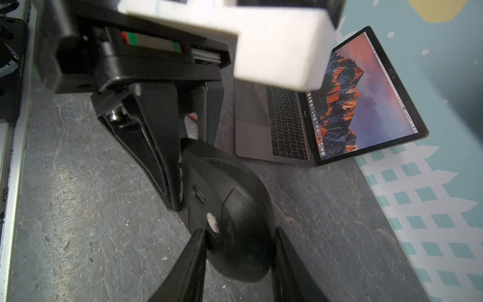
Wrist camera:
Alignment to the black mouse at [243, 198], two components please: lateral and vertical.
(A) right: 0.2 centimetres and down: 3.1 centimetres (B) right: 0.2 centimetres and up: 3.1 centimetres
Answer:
(B)
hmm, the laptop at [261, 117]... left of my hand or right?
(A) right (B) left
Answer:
(A)
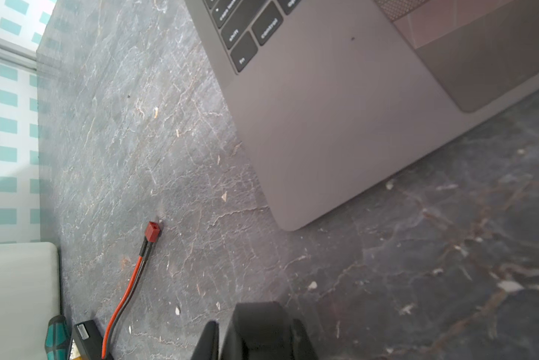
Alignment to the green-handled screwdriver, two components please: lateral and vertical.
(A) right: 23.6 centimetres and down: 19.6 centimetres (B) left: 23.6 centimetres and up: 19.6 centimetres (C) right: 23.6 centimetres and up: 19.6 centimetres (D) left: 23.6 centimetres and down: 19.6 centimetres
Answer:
(D)
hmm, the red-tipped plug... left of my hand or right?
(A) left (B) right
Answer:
(A)
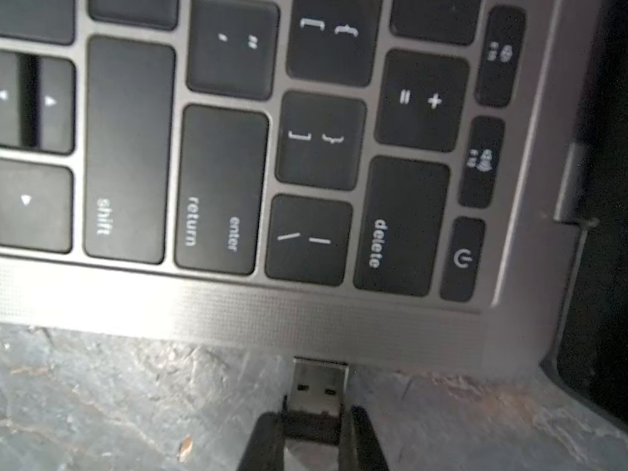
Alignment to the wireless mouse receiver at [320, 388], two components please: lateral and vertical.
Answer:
right: 0.2 centimetres and up: 1.0 centimetres
